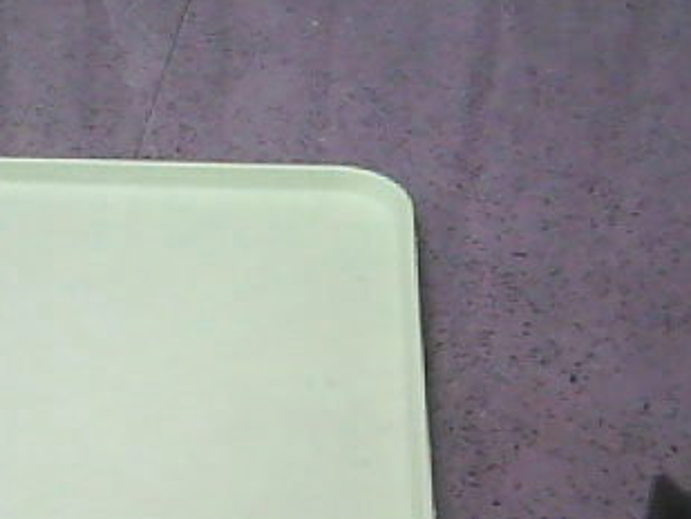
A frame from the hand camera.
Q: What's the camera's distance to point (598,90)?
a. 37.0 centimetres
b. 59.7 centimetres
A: b.
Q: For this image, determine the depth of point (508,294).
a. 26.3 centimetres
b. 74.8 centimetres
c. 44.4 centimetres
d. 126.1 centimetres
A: c.
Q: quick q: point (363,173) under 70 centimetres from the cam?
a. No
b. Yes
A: b.
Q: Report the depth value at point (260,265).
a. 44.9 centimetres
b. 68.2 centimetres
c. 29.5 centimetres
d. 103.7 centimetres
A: a.
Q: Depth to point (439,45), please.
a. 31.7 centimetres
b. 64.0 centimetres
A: b.
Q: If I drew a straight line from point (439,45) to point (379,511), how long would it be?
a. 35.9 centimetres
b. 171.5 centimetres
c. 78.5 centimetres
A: a.
